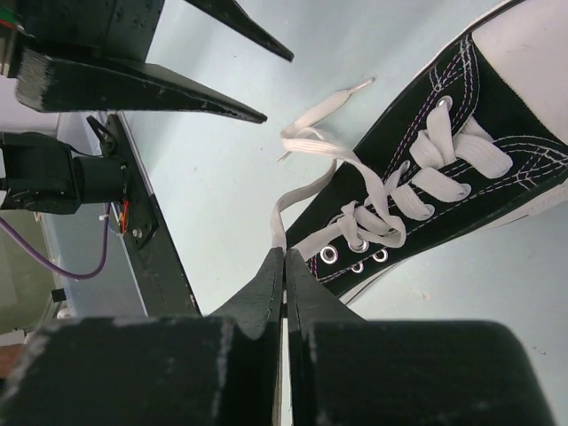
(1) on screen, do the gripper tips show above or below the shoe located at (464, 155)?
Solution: Below.
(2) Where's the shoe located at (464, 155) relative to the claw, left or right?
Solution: Right.
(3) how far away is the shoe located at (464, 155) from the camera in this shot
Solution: 13.6 centimetres.
